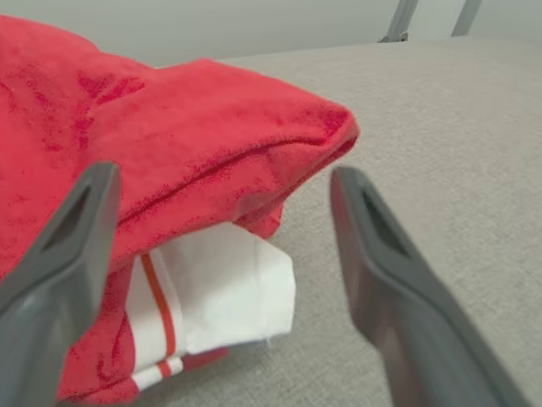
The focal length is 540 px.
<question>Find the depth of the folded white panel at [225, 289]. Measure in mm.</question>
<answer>Roughly 184 millimetres from the viewpoint.</answer>
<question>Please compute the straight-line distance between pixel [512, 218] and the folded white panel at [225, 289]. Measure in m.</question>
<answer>Roughly 0.210 metres.</answer>
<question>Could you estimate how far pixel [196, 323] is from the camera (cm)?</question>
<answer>Depth: 17.5 centimetres.</answer>
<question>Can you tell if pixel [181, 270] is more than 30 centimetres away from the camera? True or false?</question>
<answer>False.</answer>
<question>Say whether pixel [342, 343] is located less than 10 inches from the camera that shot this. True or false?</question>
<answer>True.</answer>
